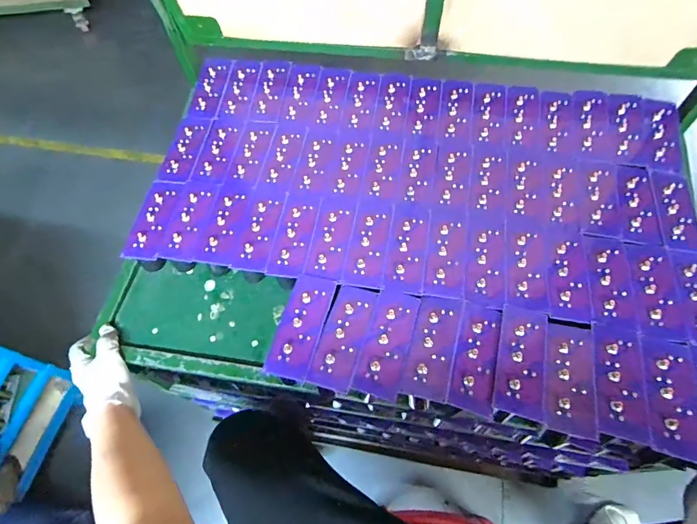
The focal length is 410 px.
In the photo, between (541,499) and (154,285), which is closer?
(154,285)

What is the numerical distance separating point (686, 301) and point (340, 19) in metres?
0.644

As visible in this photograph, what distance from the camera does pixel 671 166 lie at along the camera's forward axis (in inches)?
24.91

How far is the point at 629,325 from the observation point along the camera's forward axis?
517 mm

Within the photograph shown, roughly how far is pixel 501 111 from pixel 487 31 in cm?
51.0

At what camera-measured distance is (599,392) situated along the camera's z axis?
466 mm

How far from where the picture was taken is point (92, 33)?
218.4 cm

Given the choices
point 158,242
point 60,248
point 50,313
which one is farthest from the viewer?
point 60,248

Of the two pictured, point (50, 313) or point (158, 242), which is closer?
point (158, 242)

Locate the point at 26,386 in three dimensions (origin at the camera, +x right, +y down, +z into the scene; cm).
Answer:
(-82.2, 31.8, 103.7)

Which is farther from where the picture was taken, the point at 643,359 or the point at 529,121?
the point at 529,121

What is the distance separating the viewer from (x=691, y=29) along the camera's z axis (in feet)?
2.144

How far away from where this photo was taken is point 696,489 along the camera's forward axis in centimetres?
46.8

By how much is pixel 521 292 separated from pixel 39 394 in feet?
3.952

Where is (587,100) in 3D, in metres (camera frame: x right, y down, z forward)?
(0.403, -0.272, 0.683)

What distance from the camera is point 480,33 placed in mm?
1061

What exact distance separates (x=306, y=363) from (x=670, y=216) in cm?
56.8

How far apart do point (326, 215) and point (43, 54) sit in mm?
2500

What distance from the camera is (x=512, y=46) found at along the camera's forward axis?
1031 millimetres

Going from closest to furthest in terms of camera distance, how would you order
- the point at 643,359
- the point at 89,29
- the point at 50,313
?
the point at 643,359
the point at 50,313
the point at 89,29

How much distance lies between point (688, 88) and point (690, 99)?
20 mm

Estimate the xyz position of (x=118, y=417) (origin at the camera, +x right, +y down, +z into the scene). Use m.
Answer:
(-0.271, 0.183, 0.478)

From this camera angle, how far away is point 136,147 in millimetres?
2335
